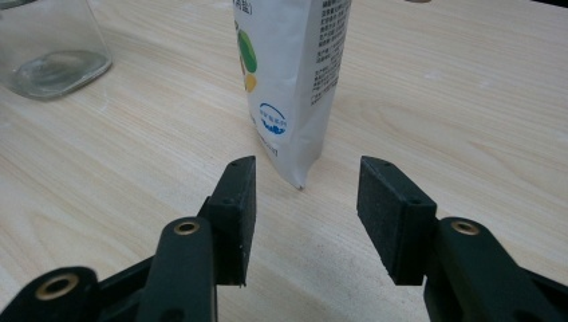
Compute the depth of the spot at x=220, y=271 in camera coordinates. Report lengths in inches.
The spot at x=220, y=271 is at a depth of 3.0 in.
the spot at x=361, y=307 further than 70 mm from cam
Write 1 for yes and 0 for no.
1
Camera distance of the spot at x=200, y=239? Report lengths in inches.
Looking through the camera, the spot at x=200, y=239 is about 2.5 in away.
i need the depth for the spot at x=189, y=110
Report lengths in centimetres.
The spot at x=189, y=110 lies at roughly 21.4 cm from the camera.
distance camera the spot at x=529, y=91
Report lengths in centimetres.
The spot at x=529, y=91 appears at a camera distance of 24.5 cm.
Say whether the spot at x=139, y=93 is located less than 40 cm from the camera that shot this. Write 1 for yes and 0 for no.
1
